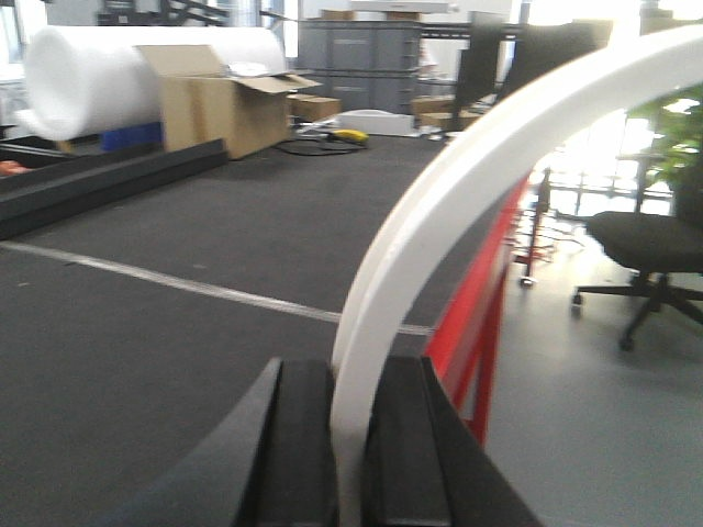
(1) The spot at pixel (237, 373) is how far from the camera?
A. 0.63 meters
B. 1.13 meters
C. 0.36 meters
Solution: A. 0.63 meters
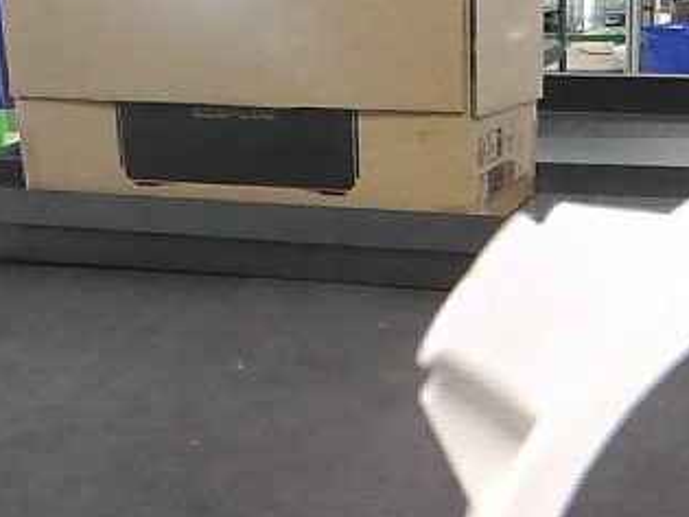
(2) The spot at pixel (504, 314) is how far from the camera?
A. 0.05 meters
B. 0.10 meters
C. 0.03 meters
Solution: B. 0.10 meters
